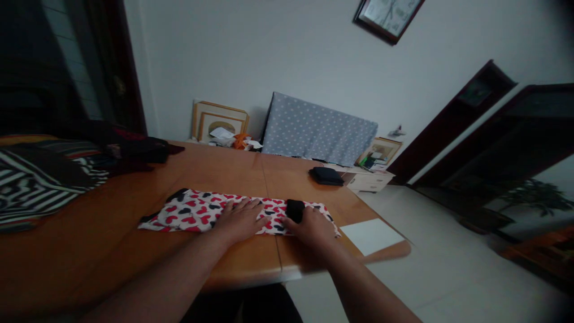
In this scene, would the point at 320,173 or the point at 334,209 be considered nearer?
the point at 334,209

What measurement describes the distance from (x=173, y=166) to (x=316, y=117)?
4.260 ft

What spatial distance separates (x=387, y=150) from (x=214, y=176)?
266.3cm

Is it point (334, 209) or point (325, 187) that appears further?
point (325, 187)

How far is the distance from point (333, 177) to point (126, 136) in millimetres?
848

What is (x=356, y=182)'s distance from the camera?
79.30 inches

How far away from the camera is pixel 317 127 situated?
4.827 feet

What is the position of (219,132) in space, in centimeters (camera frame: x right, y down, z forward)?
(-67.8, -43.2, 140.5)

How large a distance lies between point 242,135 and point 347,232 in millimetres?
1384

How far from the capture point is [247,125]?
1518 millimetres

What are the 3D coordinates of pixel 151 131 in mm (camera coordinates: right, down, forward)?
(-1224, -405, 1285)

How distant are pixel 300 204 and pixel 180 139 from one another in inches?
61.65

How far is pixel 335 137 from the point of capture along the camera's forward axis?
5.269ft

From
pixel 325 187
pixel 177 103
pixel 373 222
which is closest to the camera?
pixel 373 222

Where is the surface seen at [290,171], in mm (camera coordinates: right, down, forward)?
(14, 41, 781)

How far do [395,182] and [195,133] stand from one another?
3680 mm

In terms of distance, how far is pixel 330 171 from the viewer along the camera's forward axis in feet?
2.51

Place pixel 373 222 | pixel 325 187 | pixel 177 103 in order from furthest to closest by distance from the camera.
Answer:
1. pixel 177 103
2. pixel 325 187
3. pixel 373 222

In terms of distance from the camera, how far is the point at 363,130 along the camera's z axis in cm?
166.0

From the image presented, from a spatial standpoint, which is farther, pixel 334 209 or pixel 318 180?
pixel 318 180

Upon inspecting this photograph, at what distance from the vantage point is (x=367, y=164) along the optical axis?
2.17m

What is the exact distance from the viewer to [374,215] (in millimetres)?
570

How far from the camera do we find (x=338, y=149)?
5.719ft
